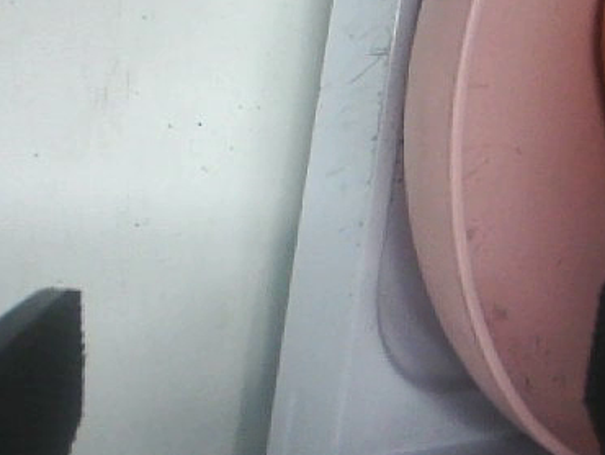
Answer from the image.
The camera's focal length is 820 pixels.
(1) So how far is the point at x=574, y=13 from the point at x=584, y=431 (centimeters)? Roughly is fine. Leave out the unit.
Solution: 12
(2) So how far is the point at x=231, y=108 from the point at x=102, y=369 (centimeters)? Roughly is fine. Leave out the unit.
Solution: 8
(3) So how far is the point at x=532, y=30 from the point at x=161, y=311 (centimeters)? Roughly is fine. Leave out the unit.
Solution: 13
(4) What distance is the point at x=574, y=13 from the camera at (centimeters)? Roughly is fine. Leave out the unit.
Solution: 23
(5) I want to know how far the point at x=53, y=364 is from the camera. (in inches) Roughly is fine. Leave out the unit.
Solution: 4
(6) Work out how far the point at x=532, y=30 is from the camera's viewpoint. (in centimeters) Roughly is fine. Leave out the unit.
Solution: 22
